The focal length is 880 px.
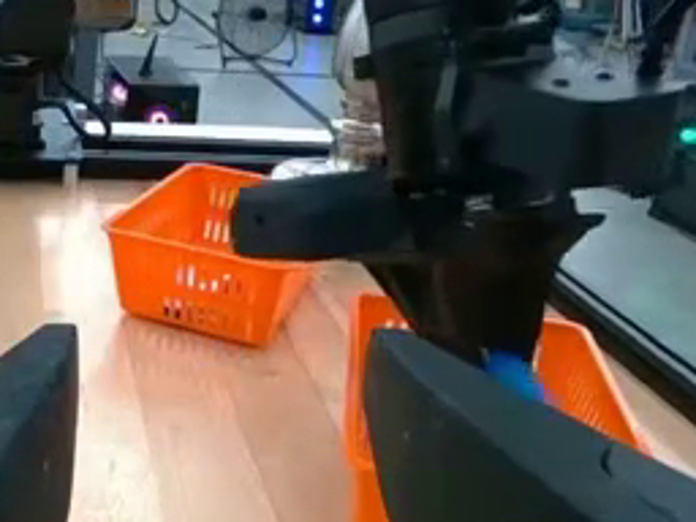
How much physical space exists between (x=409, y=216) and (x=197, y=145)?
50.4cm

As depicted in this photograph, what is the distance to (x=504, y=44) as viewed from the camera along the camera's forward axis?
33.3 centimetres

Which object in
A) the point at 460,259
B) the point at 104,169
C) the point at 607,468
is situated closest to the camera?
the point at 607,468

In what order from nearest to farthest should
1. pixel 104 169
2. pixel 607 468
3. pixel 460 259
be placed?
pixel 607 468
pixel 460 259
pixel 104 169

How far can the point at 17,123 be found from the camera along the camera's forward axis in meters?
0.69

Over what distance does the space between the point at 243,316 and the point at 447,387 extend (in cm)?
41.2

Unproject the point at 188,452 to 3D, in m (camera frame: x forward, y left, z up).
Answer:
(0.404, 0.073, -0.088)

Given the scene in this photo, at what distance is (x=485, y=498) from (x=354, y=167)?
0.60 m

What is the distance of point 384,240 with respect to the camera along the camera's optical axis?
1.034 ft

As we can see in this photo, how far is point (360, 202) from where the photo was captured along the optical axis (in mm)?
310

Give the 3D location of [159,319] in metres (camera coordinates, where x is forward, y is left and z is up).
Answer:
(0.513, 0.111, -0.035)

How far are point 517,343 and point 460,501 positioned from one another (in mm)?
285

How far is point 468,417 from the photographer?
0.08 metres

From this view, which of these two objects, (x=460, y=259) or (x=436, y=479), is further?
(x=460, y=259)

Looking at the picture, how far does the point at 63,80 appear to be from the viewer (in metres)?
0.72

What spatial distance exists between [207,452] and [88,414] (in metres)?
0.06

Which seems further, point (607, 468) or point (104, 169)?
point (104, 169)

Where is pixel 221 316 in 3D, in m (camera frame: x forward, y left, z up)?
(0.500, 0.072, -0.031)

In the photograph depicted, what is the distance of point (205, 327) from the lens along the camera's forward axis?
0.51 metres

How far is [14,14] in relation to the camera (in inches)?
24.74

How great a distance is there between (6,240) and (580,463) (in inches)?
22.35

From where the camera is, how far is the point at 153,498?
14.54 inches
